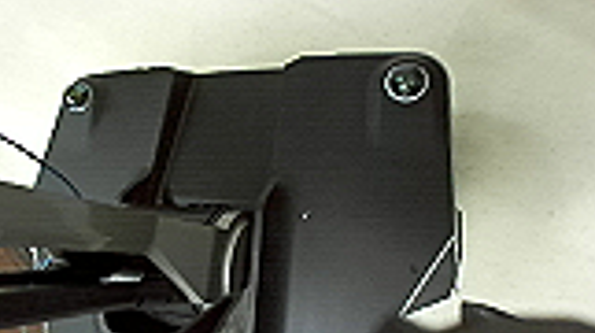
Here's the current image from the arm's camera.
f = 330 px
Is it pixel 382,94 or pixel 589,312 that's farther from the camera?
[A] pixel 589,312 [B] pixel 382,94
[A] pixel 589,312
